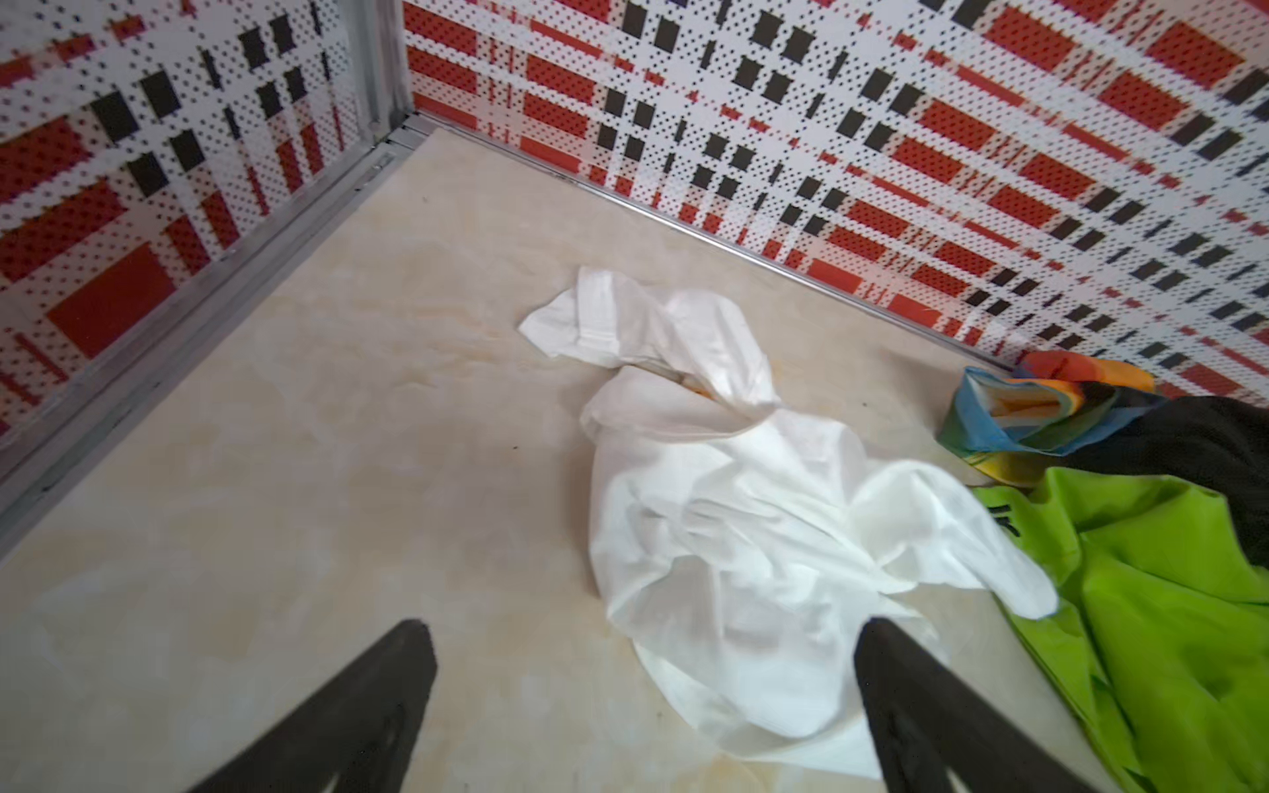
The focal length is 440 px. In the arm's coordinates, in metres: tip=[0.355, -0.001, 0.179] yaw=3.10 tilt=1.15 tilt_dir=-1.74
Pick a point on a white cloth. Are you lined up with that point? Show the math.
White cloth: pixel (760, 538)
Where the gripper would land if lowered vertically: (544, 717)
Offset right in the picture ≈ 0.101 m
Offset up in the picture ≈ 0.073 m
Picture right, in the arm's axes = (cos(yaw), sin(yaw)) = (cos(3.10), sin(3.10)) = (-0.999, 0.042)
Picture up, in the arm's axes = (-sin(yaw), cos(yaw)) = (-0.042, -0.999)
Move = offset right * picture right + offset up * picture up = 0.101 * (-0.999, 0.042) + 0.073 * (-0.042, -0.999) = (-0.104, -0.069) m
Goal = tip + move = (0.355, -0.001) + (-0.104, -0.069) = (0.251, -0.070) m
Length of the move = sqrt((-0.104)^2 + (-0.069)^2) = 0.125 m
Lined up (within 0.02 m)? 0.125 >= 0.02, so no
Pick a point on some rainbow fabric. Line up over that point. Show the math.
Rainbow fabric: pixel (1020, 419)
Where the gripper would land if lowered vertically: (544, 717)
Offset right in the picture ≈ 0.364 m
Offset up in the picture ≈ 0.192 m
Picture right, in the arm's axes = (cos(yaw), sin(yaw)) = (cos(3.10), sin(3.10)) = (-0.999, 0.042)
Picture up, in the arm's axes = (-sin(yaw), cos(yaw)) = (-0.042, -0.999)
Move = offset right * picture right + offset up * picture up = 0.364 * (-0.999, 0.042) + 0.192 * (-0.042, -0.999) = (-0.372, -0.177) m
Goal = tip + move = (0.355, -0.001) + (-0.372, -0.177) = (-0.017, -0.178) m
Length of the move = sqrt((-0.372)^2 + (-0.177)^2) = 0.412 m
Lined up before the move (within 0.02 m)? 0.412 >= 0.02, so no
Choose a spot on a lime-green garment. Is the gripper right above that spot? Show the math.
Lime-green garment: pixel (1152, 645)
Where the gripper would land if lowered vertically: (544, 717)
Offset right in the picture ≈ 0.400 m
Offset up in the picture ≈ 0.038 m
Picture right, in the arm's axes = (cos(yaw), sin(yaw)) = (cos(3.10), sin(3.10)) = (-0.999, 0.042)
Picture up, in the arm's axes = (-sin(yaw), cos(yaw)) = (-0.042, -0.999)
Move = offset right * picture right + offset up * picture up = 0.400 * (-0.999, 0.042) + 0.038 * (-0.042, -0.999) = (-0.401, -0.021) m
Goal = tip + move = (0.355, -0.001) + (-0.401, -0.021) = (-0.046, -0.022) m
Length of the move = sqrt((-0.401)^2 + (-0.021)^2) = 0.402 m
Lined up (within 0.02 m)? 0.402 >= 0.02, so no
